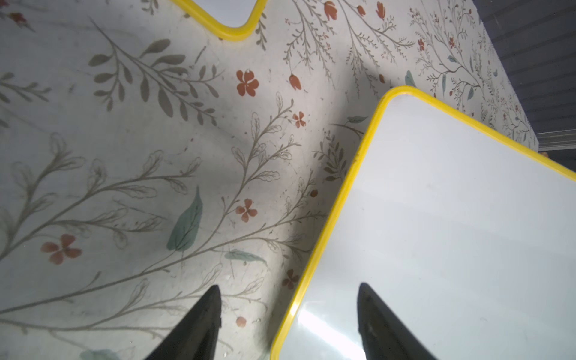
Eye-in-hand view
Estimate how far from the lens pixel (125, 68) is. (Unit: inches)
It's roughly 4.0 in from the lens.
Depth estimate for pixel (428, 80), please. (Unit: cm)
25.7 cm, roughly.
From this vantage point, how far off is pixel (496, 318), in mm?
The depth is 170 mm.
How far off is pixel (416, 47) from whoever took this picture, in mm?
Estimated at 242 mm.
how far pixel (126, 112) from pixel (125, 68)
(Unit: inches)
Just about 0.8 in.
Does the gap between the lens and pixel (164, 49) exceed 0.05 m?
yes
